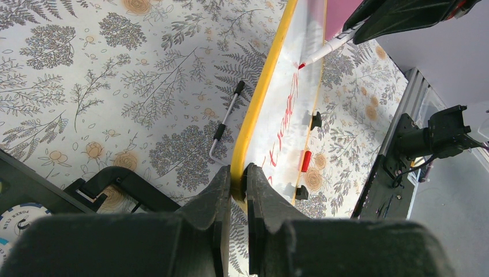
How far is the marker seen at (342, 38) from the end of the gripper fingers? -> 168 millimetres
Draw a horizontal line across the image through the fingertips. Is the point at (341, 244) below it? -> yes
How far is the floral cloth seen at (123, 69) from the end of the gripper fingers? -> 285 millimetres
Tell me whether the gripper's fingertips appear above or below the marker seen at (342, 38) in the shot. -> below
